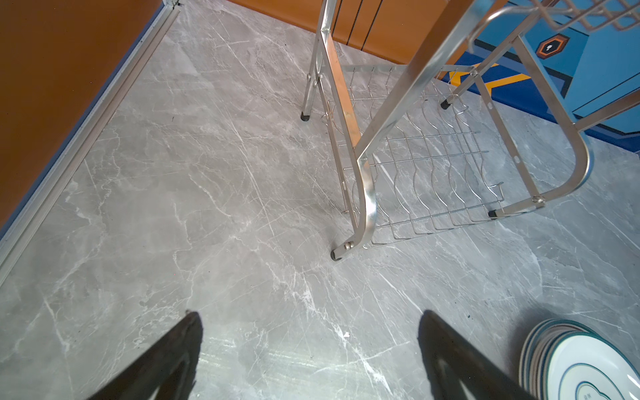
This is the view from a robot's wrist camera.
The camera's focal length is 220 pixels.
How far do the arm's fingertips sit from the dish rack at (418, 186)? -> Approximately 14.3 in.
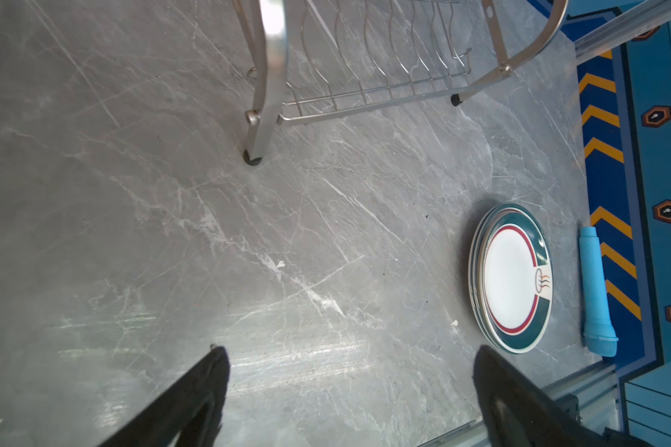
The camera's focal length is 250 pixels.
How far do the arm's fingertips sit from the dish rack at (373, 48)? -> Approximately 13.1 in.
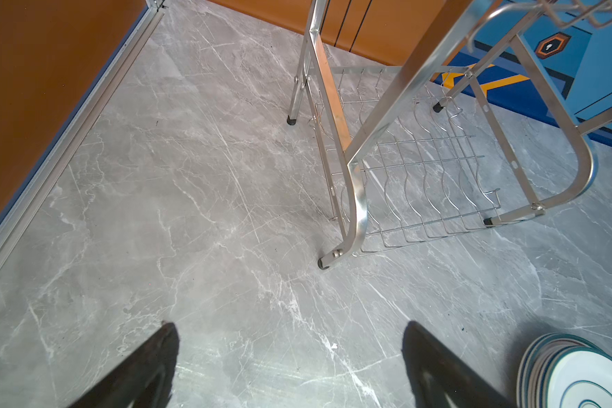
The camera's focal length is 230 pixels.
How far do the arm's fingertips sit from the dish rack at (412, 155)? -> Approximately 16.4 in.
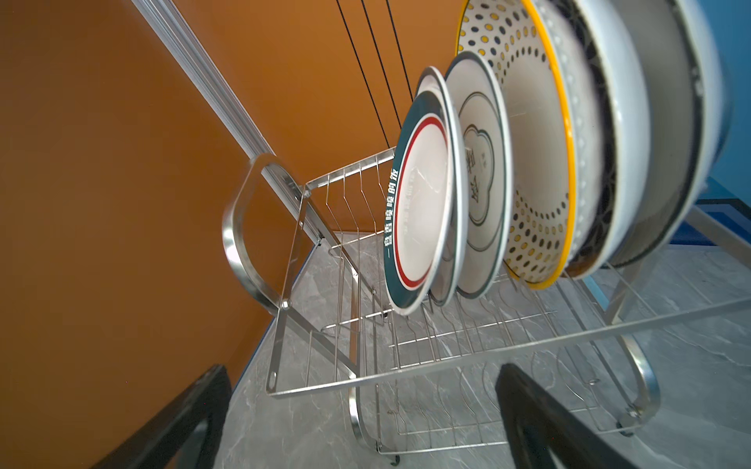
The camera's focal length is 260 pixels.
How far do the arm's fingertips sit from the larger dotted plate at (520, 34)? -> Approximately 8.7 in.
